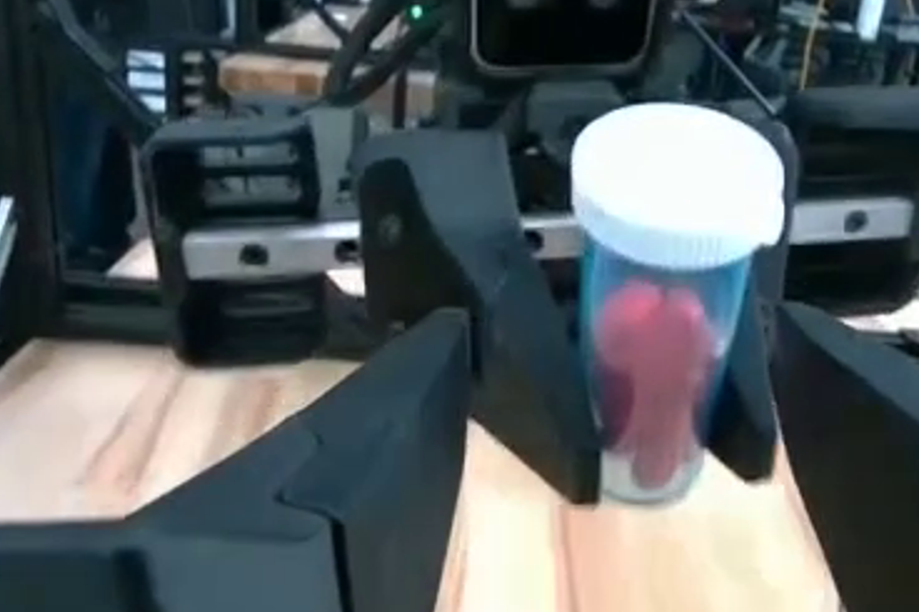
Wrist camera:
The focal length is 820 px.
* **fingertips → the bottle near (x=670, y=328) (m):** 0.006
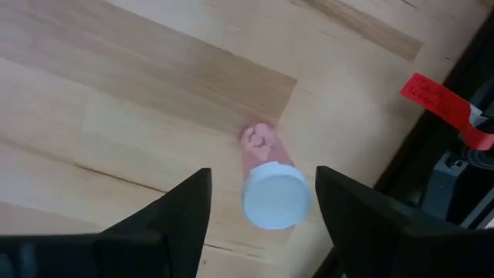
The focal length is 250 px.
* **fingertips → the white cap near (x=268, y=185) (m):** 0.018
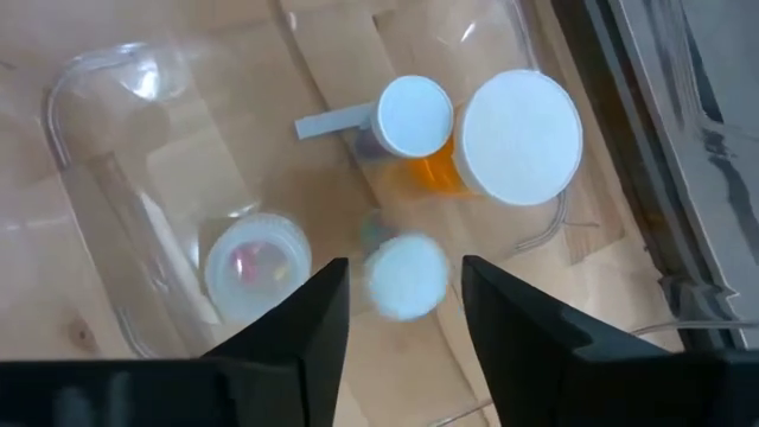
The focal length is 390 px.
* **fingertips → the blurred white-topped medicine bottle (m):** 0.008
